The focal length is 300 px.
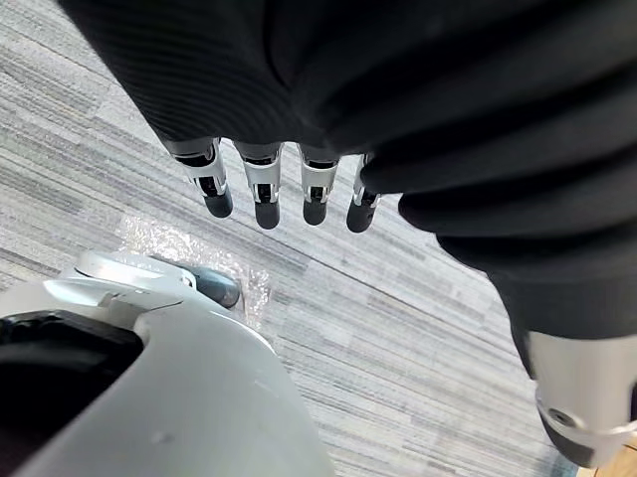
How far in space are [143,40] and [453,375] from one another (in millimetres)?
883

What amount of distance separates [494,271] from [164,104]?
9.0 centimetres

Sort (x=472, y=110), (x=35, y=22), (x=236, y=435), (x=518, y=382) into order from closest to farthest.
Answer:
(x=472, y=110) < (x=236, y=435) < (x=35, y=22) < (x=518, y=382)

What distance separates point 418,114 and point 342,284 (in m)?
0.62

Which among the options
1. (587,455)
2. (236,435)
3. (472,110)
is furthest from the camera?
(587,455)

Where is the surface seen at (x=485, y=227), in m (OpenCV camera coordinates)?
(0.033, -0.004, 0.063)

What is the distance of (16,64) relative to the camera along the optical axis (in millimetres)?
478

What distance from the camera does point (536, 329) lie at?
3.03 inches

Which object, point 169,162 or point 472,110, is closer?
point 472,110

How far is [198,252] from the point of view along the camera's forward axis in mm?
588

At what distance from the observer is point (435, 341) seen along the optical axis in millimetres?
749

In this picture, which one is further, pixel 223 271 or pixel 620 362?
pixel 223 271

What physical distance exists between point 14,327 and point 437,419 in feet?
2.91

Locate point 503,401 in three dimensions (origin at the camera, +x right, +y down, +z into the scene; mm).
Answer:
(487, 427, 837)

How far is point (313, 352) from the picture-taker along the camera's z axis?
0.66 metres

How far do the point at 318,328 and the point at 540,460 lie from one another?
85.6 cm

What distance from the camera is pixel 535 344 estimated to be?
0.08 m

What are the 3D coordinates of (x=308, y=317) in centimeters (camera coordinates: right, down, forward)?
(-4.3, 14.9, 64.4)

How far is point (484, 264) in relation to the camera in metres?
0.07

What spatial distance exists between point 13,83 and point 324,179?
0.66 metres

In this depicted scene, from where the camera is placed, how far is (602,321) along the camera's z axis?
0.215ft

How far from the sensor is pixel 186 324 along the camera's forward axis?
0.417 feet

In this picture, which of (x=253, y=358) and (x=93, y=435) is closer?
(x=93, y=435)
